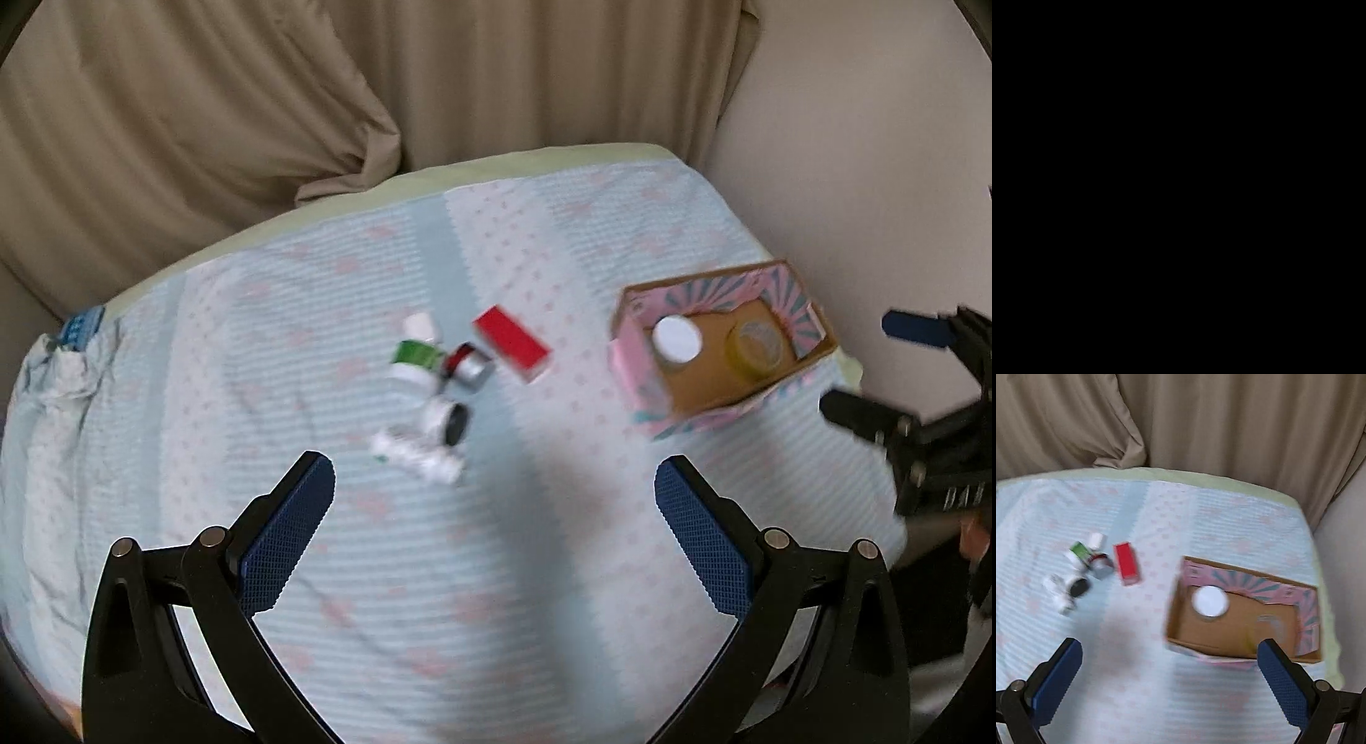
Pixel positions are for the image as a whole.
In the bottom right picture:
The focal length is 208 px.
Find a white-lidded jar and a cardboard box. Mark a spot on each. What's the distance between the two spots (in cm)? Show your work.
White-lidded jar: pixel (1210, 602), depth ≈ 41.7 cm
Cardboard box: pixel (1175, 612), depth ≈ 39.4 cm
Difference in the image plane ≈ 7.5 cm
Depth difference = 41.7 - 39.4 = 2.3 cm
Total distance = sqrt(difference in the image plane^2 + depth difference^2) = sqrt(7.5^2 + 2.3^2) = 7.8 cm
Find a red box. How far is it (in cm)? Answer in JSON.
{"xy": [1126, 563], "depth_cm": 48.6}
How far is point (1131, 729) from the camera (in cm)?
33.0
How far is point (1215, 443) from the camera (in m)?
0.65
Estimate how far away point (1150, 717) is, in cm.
34.5
